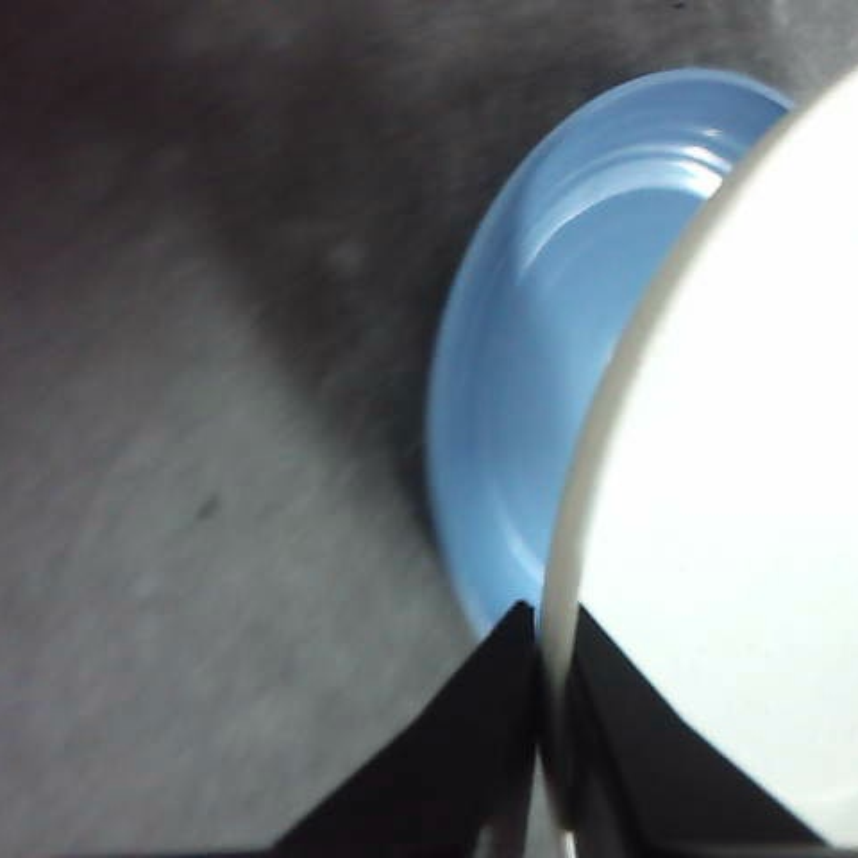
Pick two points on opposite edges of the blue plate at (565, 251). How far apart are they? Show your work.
Real size ≈ 15.1 cm
Edges: (442, 545), (683, 70)
Size in the image = √((683 - 442)² + (545 - 70)²) = 533 px
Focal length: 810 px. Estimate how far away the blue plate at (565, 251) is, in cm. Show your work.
Distance = focal length × real size / size in the image = 810 × 15.1 / 533 = 22.9 cm
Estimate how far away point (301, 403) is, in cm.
20.8
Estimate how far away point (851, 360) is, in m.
0.146
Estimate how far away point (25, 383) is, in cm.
17.3
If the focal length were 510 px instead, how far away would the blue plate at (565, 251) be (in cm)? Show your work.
Distance = focal length × real size / size in the image = 510 × 15.1 / 533 = 14.4 cm
